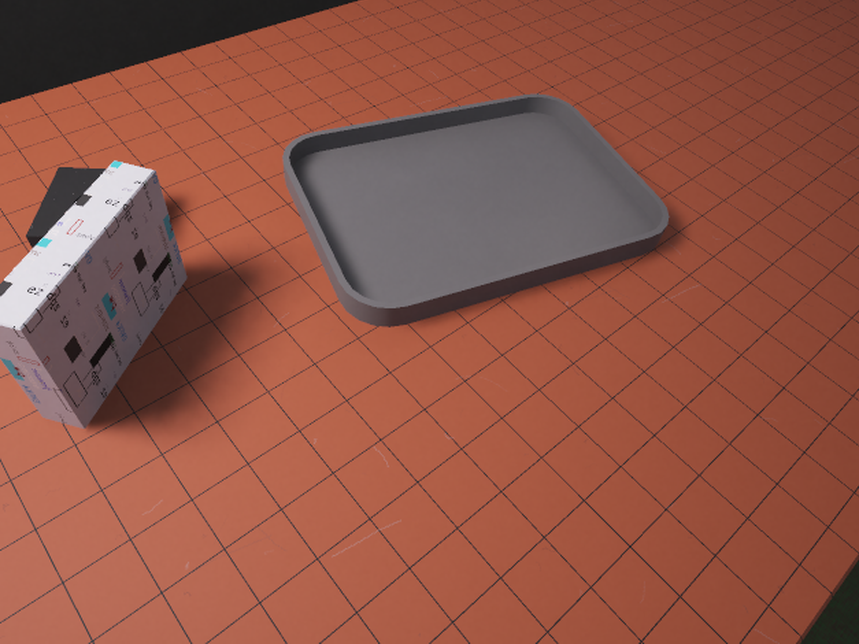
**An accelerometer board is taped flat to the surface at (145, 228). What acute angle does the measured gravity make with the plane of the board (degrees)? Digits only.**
0

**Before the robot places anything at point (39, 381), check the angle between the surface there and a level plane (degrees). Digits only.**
90

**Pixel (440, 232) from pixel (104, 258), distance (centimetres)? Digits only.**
21.8

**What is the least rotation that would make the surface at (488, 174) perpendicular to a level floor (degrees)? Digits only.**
90

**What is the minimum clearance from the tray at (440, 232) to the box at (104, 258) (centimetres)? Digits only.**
8.4

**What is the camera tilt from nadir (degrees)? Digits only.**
39

